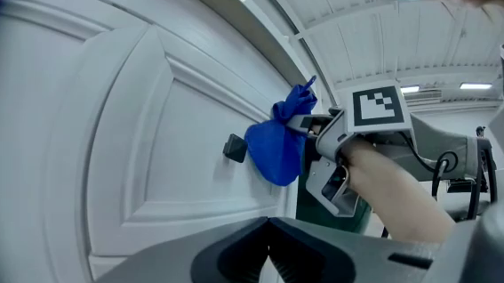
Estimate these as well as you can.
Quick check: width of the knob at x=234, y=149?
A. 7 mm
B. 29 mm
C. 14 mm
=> B
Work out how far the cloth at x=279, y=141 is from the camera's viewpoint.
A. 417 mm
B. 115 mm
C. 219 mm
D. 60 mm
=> C
